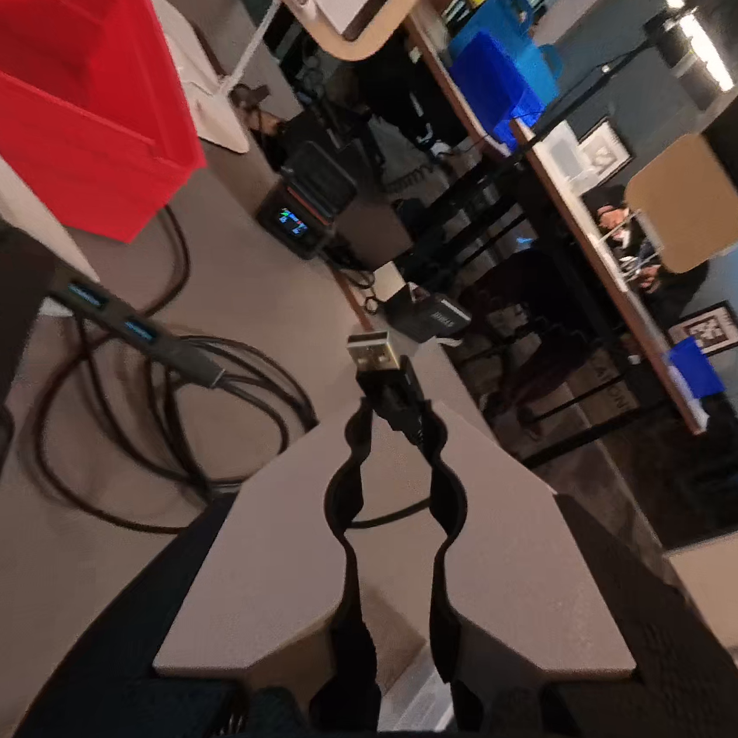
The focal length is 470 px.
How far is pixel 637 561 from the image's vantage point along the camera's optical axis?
0.239ft

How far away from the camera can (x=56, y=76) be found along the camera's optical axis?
46.7cm

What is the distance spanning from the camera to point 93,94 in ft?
1.55

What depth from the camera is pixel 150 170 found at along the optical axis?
357 millimetres

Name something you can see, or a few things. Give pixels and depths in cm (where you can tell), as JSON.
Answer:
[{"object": "red bin", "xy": [38, 66], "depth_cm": 45.8}, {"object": "lit screen", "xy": [295, 224], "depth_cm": 56.2}, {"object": "long black hub", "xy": [104, 309], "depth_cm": 18.0}, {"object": "USB cable plug", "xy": [371, 354]}]

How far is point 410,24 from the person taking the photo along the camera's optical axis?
1.85 meters

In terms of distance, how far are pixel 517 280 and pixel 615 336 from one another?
483 millimetres

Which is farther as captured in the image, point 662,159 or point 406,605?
point 662,159

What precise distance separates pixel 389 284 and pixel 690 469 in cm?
373.3

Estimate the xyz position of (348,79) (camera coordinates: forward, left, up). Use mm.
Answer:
(2627, 84, 1393)

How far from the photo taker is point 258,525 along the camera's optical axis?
0.09m

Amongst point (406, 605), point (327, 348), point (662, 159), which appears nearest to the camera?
point (406, 605)

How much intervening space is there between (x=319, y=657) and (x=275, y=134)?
0.80m

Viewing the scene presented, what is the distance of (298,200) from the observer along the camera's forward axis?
0.55m

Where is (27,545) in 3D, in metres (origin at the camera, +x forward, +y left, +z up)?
(0.249, 0.180, -0.096)

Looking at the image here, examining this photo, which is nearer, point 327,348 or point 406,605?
point 406,605

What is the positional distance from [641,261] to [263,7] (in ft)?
6.24

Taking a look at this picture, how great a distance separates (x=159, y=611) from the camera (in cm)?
6.9
